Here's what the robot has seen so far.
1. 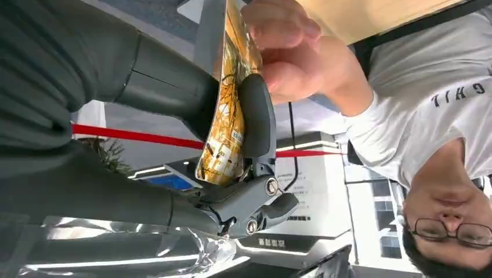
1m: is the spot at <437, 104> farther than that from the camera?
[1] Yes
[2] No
2
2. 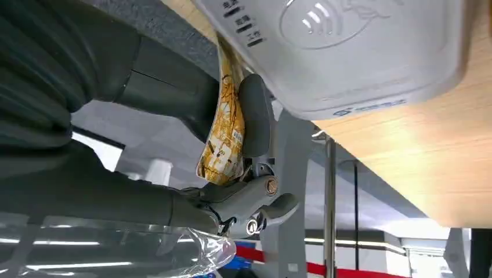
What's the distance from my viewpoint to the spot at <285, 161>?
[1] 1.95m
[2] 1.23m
2
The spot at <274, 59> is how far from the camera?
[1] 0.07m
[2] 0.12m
2
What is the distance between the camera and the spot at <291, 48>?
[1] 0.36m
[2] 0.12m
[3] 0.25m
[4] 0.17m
2
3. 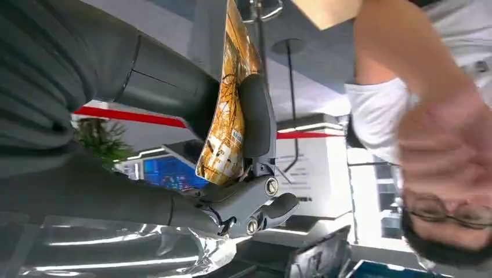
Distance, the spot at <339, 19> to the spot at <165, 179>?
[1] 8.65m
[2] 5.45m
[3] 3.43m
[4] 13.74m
2
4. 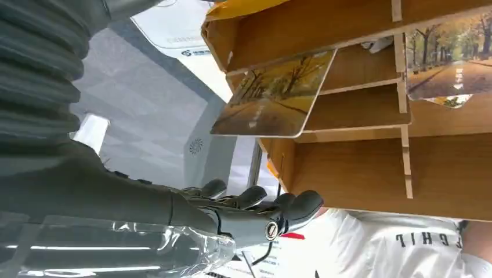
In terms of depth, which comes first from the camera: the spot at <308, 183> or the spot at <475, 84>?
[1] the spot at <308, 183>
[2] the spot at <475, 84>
2
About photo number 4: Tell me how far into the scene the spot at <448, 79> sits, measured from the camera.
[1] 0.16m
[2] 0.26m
1
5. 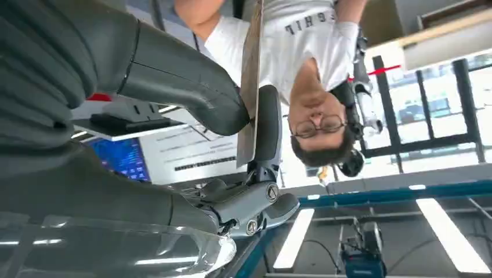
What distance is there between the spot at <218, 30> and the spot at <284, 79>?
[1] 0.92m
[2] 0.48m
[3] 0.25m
3
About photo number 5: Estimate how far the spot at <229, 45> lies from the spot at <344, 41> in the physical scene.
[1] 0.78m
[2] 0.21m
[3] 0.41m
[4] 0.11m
3
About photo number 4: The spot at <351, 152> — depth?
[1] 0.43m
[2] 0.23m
2
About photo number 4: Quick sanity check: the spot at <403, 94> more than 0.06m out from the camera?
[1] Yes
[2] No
1
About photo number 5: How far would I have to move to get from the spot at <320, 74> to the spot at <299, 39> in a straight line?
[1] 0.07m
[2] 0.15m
2
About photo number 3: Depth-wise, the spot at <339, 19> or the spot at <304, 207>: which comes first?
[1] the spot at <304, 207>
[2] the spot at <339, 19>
2
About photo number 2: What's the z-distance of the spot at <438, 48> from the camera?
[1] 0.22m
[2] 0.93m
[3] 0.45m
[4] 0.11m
4
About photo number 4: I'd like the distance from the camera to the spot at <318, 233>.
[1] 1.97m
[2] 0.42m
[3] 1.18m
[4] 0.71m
4
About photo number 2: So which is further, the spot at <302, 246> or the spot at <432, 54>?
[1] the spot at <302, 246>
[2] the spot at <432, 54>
1
